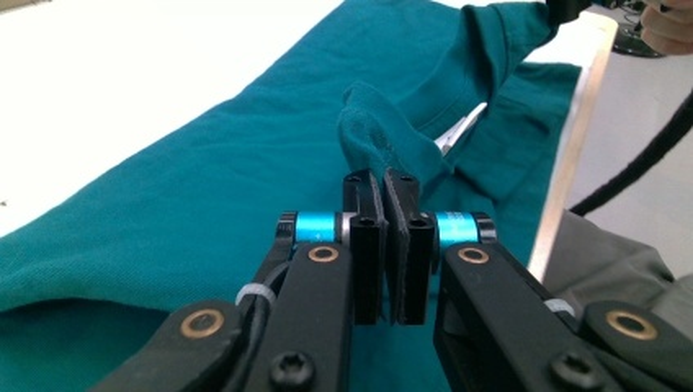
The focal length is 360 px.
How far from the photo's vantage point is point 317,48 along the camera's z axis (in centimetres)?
32.0

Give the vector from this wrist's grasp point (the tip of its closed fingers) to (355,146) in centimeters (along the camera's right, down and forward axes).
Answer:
(-0.6, -2.2, 3.1)

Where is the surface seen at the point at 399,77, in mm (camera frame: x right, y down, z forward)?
(44, -99, 297)

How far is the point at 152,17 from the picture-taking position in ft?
1.21

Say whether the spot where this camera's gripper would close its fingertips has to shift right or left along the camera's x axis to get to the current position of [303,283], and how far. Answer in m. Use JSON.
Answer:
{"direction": "left", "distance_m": 0.018}

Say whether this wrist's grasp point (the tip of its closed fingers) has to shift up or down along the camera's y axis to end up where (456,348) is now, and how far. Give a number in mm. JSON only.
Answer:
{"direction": "down", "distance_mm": 30}

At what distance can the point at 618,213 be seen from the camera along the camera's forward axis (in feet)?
3.66

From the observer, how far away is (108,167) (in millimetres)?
221

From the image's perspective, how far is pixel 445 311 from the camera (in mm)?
77

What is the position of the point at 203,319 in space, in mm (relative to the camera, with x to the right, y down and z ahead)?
(-24, 20, 58)

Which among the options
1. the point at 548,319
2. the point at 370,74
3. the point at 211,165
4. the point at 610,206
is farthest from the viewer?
the point at 610,206

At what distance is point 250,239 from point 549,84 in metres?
0.28

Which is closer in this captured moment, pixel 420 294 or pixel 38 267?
pixel 420 294

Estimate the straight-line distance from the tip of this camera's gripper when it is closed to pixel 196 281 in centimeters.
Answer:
10.4

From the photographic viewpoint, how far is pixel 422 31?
0.35 metres

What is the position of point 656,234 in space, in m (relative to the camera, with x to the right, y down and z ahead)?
(0.935, 0.116, 1.063)

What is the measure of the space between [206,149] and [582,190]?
1.24 meters

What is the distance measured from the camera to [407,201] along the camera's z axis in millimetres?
96

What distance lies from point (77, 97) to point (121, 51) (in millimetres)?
73

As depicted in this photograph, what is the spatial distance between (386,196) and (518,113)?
20.7 centimetres

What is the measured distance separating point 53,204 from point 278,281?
19.6 cm

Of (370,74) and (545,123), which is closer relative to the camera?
(545,123)

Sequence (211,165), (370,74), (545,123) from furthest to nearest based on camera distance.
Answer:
(370,74), (545,123), (211,165)

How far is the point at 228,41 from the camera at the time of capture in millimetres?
338

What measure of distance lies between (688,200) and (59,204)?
5.260 feet

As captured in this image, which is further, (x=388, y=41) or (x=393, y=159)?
(x=388, y=41)

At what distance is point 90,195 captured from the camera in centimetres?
19.5
